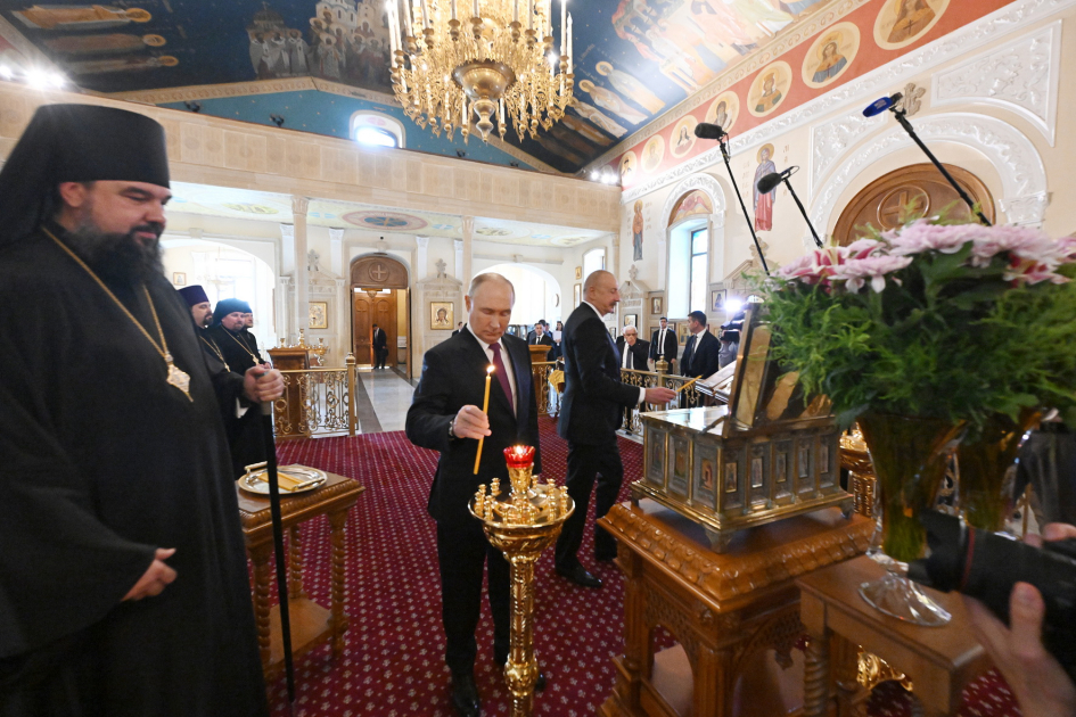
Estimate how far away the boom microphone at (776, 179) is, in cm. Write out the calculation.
Opposite edges: (758, 190), (798, 166)
Physical size across the view ≈ 18.9 cm
Size in the image = √((798 - 758)² + (190 - 166)²) = 47 px
Focal length ≈ 470 px
Distance from the camera = focal length · physical size / size in the image = 470 · 18.9 / 47 = 189.0 cm
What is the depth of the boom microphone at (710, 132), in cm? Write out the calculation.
Opposite edges: (694, 129), (726, 133)
Physical size across the view ≈ 13.7 cm
Size in the image = √((726 - 694)² + (133 - 129)²) = 32 px
Distance from the camera = focal length · physical size / size in the image = 470 · 13.7 / 32 = 201.2 cm
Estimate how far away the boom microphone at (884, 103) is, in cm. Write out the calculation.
Opposite edges: (862, 114), (902, 95)
Physical size across the view ≈ 15.3 cm
Size in the image = √((902 - 862)² + (114 - 95)²) = 44 px
Distance from the camera = focal length · physical size / size in the image = 470 · 15.3 / 44 = 163.4 cm
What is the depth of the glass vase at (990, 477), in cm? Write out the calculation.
Opposite edges: (1027, 408), (985, 530)
Physical size across the view ≈ 28.2 cm
Size in the image = √((1027 - 985)² + (530 - 408)²) = 129 px
Distance from the camera = focal length · physical size / size in the image = 470 · 28.2 / 129 = 102.7 cm
